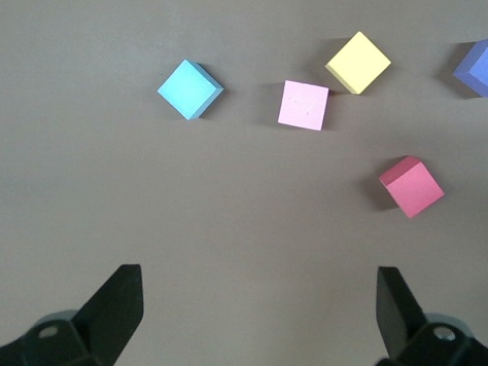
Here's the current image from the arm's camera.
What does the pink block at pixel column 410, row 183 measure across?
2.4 inches
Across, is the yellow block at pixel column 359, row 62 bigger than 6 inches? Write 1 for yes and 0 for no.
0
